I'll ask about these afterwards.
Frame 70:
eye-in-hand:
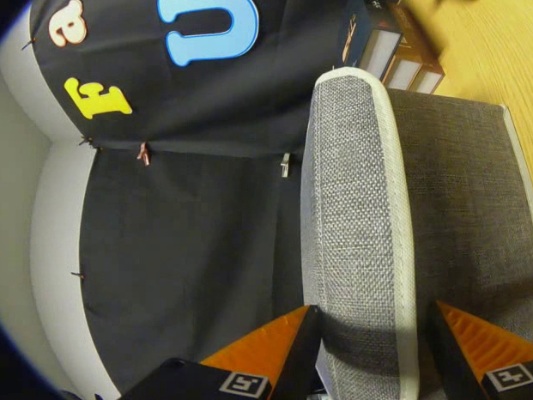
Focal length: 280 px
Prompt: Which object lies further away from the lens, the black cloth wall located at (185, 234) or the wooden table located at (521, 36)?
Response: black cloth wall

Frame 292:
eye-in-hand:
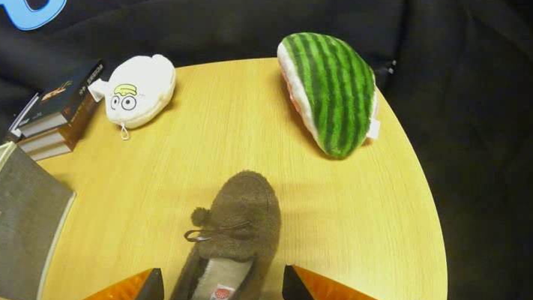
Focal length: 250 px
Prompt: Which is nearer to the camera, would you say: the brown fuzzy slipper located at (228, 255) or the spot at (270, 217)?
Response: brown fuzzy slipper located at (228, 255)

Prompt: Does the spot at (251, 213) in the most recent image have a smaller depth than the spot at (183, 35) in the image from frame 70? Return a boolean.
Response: true

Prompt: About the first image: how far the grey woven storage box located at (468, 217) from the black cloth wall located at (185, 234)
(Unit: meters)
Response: 1.187

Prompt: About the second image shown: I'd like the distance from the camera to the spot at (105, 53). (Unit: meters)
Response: 0.647

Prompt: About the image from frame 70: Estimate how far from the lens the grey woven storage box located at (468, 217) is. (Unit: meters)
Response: 0.145

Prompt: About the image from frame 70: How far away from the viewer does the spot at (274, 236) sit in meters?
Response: 1.182

